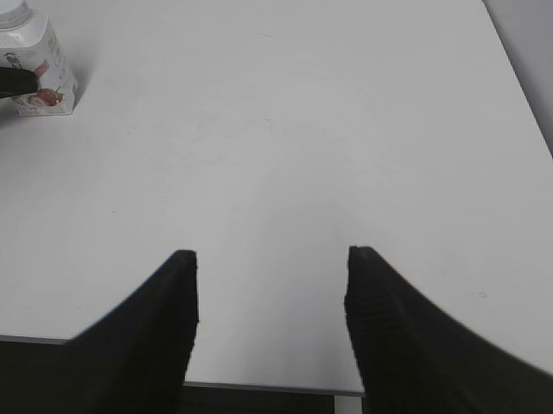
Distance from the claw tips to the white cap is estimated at 0.370 metres.
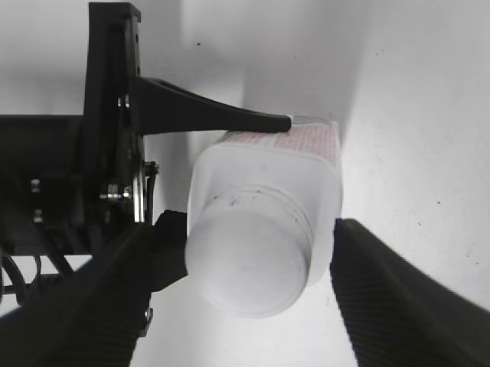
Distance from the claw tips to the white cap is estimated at 0.023 metres.
